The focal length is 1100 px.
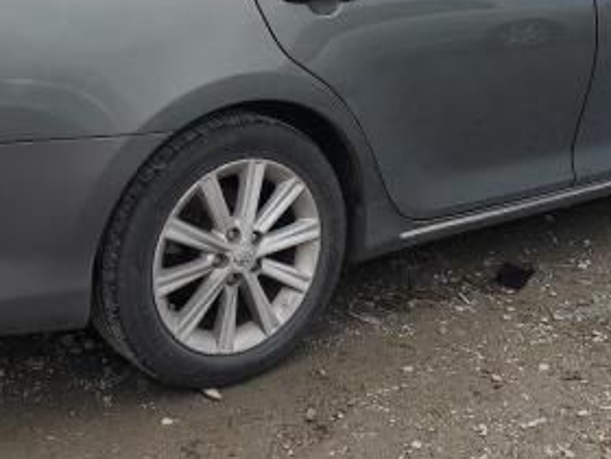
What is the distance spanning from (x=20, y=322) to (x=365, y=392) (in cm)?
93

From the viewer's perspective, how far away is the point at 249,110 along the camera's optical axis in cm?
270

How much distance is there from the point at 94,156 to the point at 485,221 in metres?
1.36

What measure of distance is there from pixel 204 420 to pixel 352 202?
2.34 ft

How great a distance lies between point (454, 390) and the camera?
117 inches

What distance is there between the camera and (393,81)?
293cm

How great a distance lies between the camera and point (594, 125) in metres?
3.52

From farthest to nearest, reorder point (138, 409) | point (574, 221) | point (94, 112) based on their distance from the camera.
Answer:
point (574, 221) → point (138, 409) → point (94, 112)

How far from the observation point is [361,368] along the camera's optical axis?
307 cm

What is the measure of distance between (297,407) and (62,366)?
664mm

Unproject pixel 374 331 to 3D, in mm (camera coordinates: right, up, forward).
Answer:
(201, -294, 3285)

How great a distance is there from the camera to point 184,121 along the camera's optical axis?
2538 mm

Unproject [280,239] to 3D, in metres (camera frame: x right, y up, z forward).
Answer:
(-0.06, -0.02, 2.85)

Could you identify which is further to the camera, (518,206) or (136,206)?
(518,206)

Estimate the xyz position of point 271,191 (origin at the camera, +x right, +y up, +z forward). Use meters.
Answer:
(-0.09, 0.10, 2.84)

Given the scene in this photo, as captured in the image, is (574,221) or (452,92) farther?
(574,221)

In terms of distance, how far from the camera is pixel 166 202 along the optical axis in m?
2.60

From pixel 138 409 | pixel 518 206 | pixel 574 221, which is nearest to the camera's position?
pixel 138 409

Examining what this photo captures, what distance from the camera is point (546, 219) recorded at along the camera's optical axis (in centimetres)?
416

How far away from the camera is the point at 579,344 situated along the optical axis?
3.23m

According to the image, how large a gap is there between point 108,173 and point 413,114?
94 cm

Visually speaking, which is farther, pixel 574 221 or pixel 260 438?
pixel 574 221

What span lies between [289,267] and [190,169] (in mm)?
456
